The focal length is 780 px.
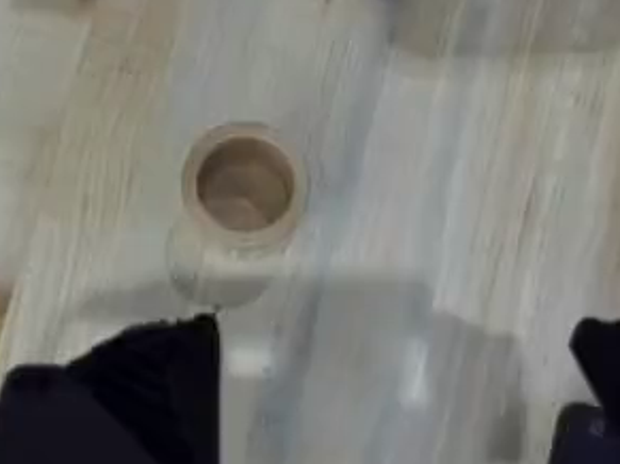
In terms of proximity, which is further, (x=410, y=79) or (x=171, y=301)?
(x=410, y=79)

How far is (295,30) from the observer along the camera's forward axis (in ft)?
1.385

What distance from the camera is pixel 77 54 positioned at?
40.9cm

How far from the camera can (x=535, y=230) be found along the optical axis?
0.417m

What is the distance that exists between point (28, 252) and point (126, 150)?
2.92 inches

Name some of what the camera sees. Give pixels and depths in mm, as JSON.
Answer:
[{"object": "container", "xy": [241, 186], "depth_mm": 373}]

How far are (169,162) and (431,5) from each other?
6.42 inches

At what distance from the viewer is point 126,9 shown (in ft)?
1.364

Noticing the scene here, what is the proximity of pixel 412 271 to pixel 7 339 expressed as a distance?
8.32 inches

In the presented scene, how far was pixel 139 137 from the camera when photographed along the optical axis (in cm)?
40.5

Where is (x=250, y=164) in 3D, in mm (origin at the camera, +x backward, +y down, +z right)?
(-369, -32, -29)

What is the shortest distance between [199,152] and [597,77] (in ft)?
0.724

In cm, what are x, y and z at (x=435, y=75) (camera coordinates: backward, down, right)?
(-42.5, -8.2, 6.5)

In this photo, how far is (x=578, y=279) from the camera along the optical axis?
414 millimetres

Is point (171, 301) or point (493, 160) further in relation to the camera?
point (493, 160)

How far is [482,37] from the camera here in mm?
431

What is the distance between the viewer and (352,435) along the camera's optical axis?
0.390m
